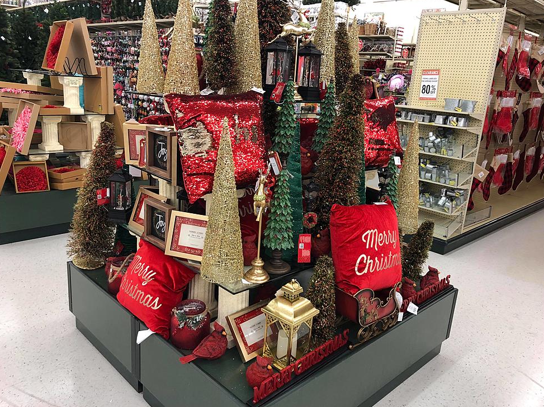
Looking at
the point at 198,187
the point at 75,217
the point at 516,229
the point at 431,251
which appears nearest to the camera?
the point at 198,187

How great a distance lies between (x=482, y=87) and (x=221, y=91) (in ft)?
10.9

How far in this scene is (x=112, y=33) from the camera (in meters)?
7.45

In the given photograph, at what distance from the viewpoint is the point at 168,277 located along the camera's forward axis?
2.06 meters

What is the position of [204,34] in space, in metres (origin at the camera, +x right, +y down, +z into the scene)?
(-0.33, -0.82, 2.05)

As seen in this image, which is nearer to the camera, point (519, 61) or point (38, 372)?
point (38, 372)

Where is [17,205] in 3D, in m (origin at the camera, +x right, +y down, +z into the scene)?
(-2.47, 0.02, 4.10)

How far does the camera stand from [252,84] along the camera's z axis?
6.76 ft

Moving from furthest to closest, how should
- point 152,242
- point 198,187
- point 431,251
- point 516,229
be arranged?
point 516,229
point 431,251
point 152,242
point 198,187

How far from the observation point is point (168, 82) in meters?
1.97

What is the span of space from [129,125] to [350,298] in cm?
146

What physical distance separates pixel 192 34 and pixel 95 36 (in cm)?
679

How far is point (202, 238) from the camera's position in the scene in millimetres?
1884

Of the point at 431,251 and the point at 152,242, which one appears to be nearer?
the point at 152,242

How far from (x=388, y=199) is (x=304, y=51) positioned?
3.08 ft

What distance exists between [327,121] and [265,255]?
779 mm

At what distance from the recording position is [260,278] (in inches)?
71.6

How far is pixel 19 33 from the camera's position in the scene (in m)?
6.68

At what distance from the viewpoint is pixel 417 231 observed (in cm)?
256

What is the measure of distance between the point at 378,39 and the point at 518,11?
7.74ft

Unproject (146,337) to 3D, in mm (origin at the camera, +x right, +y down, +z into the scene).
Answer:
(-592, 634, 2000)

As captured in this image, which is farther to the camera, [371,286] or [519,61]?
[519,61]

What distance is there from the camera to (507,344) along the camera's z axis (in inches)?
117
